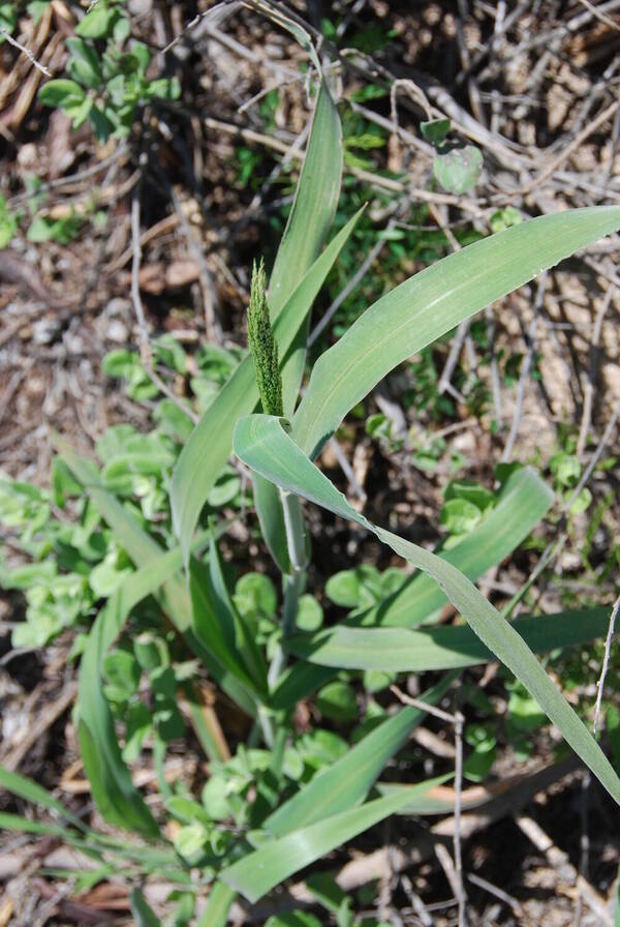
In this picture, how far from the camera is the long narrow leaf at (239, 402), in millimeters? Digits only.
692
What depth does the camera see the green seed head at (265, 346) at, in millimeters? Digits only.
575
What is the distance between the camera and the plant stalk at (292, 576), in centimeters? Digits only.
74.6
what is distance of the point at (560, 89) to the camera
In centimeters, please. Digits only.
93.2
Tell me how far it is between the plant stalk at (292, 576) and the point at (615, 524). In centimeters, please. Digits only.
29.9
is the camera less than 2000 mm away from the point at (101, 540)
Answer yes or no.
yes
